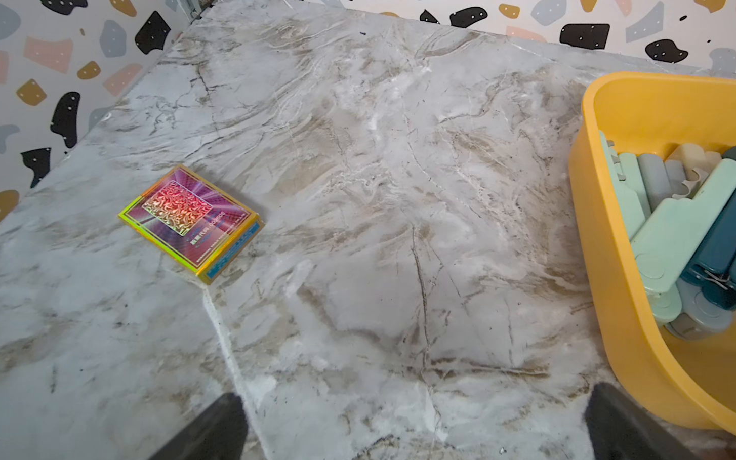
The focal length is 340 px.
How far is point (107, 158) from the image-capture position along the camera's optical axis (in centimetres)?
34.2

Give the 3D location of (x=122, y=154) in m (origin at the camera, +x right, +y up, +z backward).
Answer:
(-0.224, 0.067, -0.344)

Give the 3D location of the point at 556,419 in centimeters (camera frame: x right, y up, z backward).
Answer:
(11.8, -11.1, -20.4)

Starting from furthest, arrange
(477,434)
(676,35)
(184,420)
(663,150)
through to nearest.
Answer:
(676,35) → (663,150) → (184,420) → (477,434)

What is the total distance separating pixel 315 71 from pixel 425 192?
0.196 meters

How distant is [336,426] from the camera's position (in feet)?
0.711

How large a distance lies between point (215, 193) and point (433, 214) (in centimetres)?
17.6

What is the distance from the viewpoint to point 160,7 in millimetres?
477

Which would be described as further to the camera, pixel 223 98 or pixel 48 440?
pixel 223 98

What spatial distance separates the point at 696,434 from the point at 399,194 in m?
0.250

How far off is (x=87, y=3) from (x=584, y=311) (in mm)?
567

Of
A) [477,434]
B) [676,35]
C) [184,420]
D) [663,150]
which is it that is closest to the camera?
[477,434]

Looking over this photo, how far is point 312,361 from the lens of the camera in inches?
9.31

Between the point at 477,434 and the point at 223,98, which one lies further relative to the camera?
the point at 223,98

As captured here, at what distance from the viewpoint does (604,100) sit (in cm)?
25.3

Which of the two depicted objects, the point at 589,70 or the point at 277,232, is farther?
the point at 589,70

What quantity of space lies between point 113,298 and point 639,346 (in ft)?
1.115

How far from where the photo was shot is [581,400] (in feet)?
0.679

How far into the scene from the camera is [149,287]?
0.274 m

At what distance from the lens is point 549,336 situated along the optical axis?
0.227 m

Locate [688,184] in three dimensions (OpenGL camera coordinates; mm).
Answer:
(242, 32, -227)

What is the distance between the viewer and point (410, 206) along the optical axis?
0.946 ft

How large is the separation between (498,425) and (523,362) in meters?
0.041
